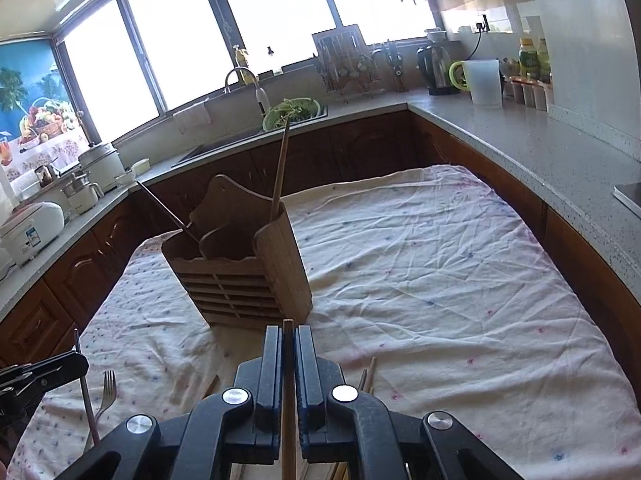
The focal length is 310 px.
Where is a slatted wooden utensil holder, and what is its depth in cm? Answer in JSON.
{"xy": [242, 275], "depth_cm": 32.3}
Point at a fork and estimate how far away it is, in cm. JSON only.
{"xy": [110, 384], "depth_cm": 36.2}
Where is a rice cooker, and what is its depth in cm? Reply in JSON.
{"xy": [31, 227], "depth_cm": 103.1}
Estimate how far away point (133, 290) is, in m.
0.586
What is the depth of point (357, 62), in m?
1.332
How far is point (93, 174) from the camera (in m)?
1.580
